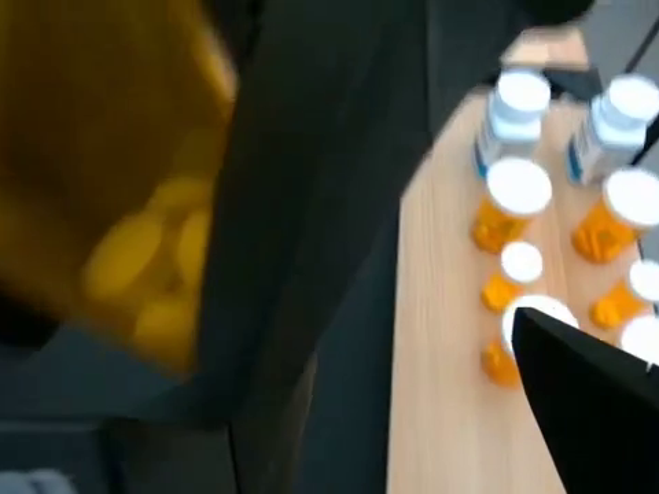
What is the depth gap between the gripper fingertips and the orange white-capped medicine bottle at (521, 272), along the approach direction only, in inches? 6.3in
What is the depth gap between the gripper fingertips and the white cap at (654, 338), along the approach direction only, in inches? 4.9in
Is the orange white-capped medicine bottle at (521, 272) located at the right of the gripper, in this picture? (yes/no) yes
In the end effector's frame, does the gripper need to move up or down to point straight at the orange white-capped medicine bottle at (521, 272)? down
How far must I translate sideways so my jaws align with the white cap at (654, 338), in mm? right 153mm
